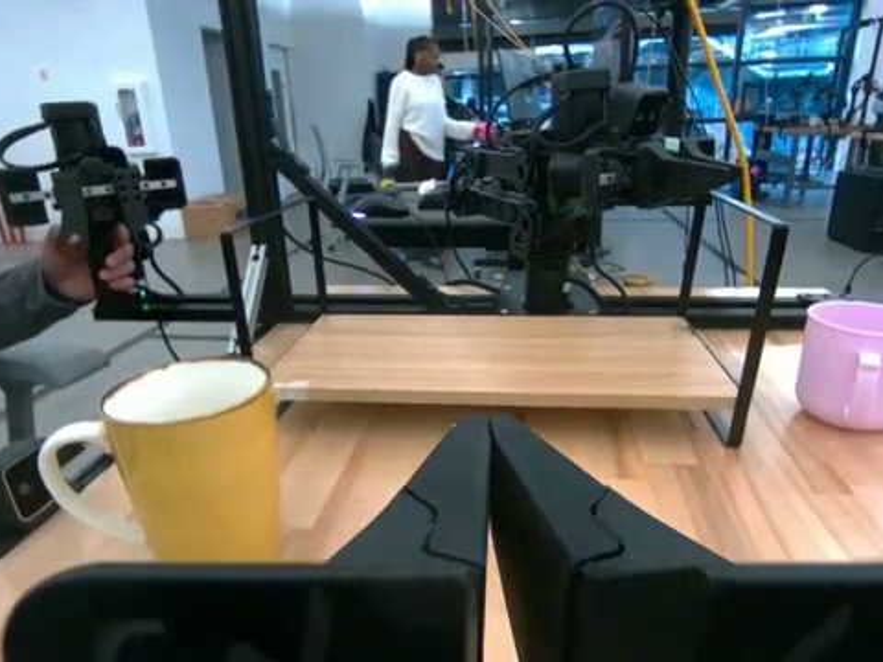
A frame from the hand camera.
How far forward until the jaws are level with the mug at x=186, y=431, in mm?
175 millimetres.
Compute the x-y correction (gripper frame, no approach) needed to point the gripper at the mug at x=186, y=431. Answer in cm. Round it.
Left 14 centimetres / down 10 centimetres.
